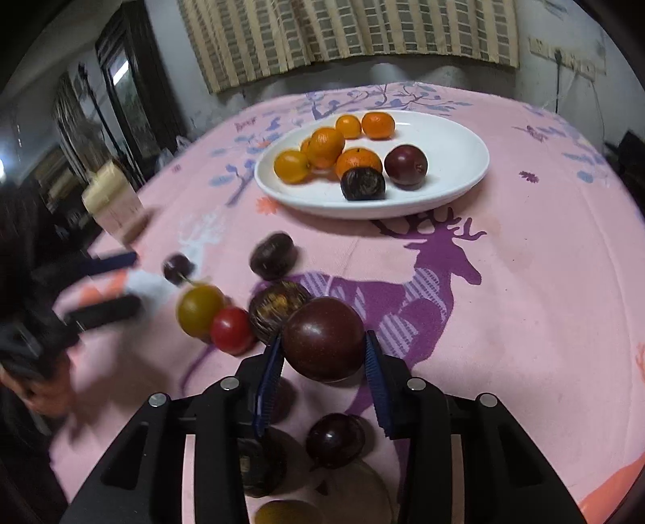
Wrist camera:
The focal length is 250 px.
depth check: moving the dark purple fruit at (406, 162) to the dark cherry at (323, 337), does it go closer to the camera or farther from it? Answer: closer
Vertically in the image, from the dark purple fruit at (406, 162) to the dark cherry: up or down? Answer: down
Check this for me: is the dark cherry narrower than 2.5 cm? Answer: no
